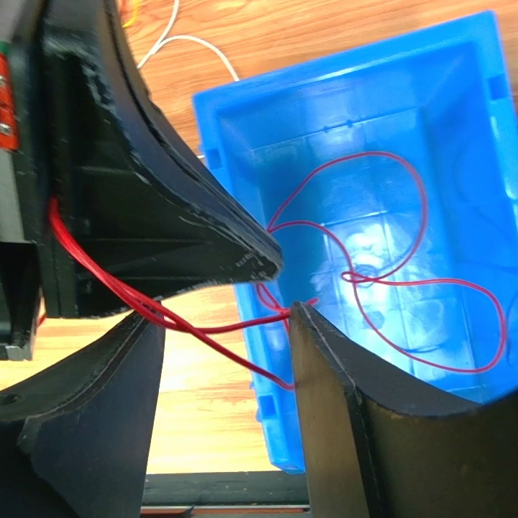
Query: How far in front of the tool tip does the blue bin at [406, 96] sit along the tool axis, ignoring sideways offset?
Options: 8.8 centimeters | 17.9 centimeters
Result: 17.9 centimeters
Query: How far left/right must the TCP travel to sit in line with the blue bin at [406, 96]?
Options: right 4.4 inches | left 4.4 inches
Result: right 4.4 inches
